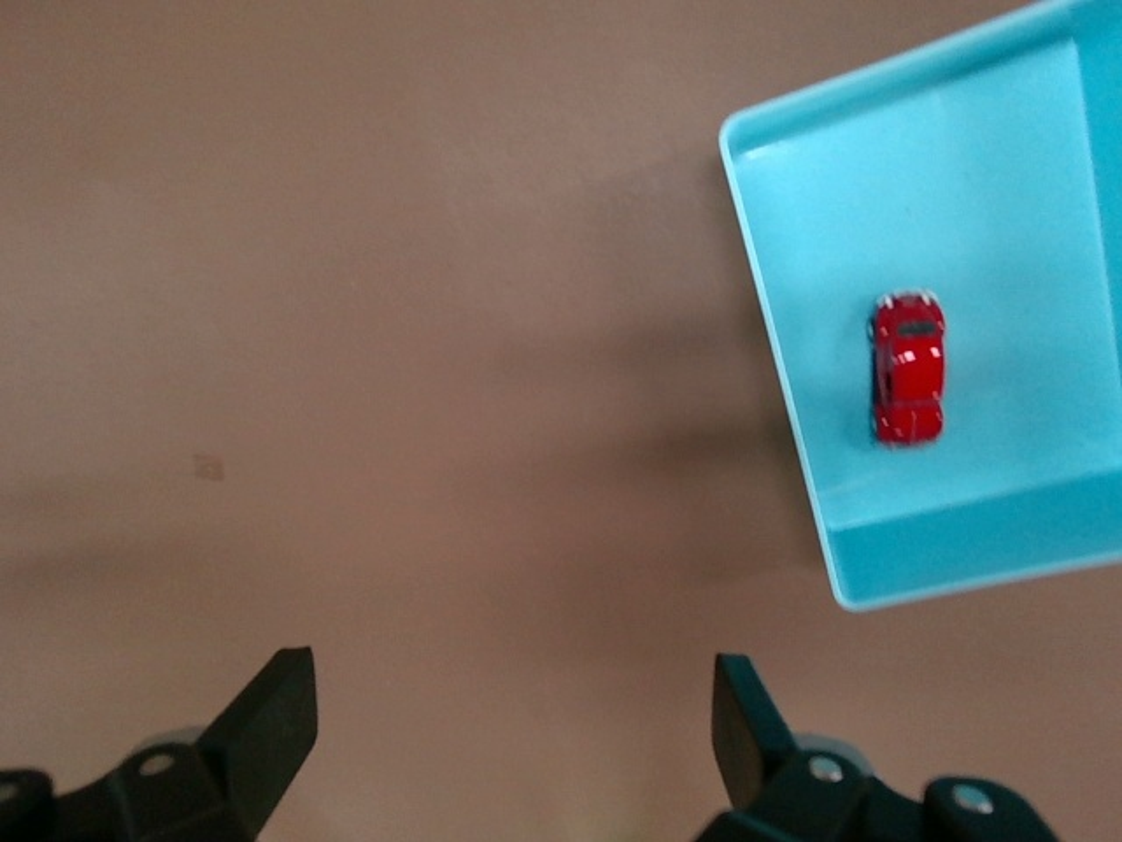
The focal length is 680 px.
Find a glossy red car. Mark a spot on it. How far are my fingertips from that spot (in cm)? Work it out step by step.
Where the fingertips would meet: at (520, 670), depth ≈ 16.4 cm
Glossy red car: at (908, 360), depth ≈ 45.8 cm
Forward = object depth - fingertip depth = 45.8 - 16.4 = 29.4 cm
Right of the fingertips ≈ 24.4 cm
Down from the fingertips ≈ -10.3 cm
Distance = √(forward² + right² + down²) = √(29.4² + 24.4² + (-10.3)²) = 39.6 cm
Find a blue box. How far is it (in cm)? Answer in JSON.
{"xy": [952, 167], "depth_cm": 45.3}
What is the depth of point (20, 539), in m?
0.678
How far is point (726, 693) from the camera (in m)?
0.134
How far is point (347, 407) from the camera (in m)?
0.577
